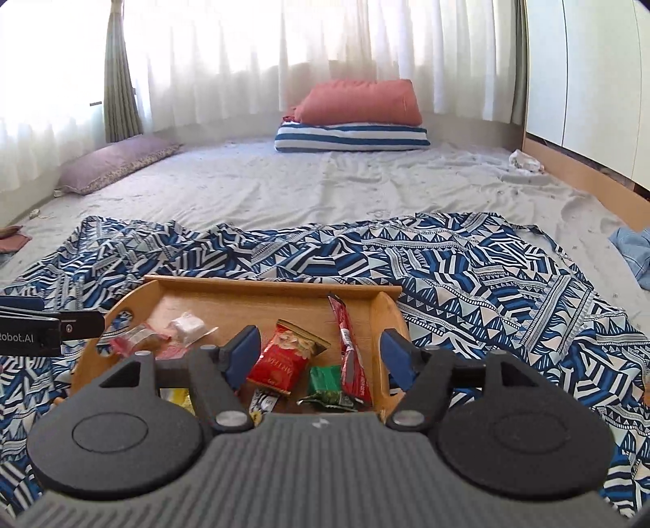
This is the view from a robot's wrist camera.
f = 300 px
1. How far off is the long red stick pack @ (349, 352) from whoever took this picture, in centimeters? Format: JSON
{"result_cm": 28.3}
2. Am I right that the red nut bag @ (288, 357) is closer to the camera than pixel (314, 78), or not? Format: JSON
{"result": true}
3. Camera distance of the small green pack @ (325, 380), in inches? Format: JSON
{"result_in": 10.0}
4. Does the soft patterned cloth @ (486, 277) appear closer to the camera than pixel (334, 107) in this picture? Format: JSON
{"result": true}
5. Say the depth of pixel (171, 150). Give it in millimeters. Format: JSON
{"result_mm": 1419}
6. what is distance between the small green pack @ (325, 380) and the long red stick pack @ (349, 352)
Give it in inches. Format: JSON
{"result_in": 1.6}
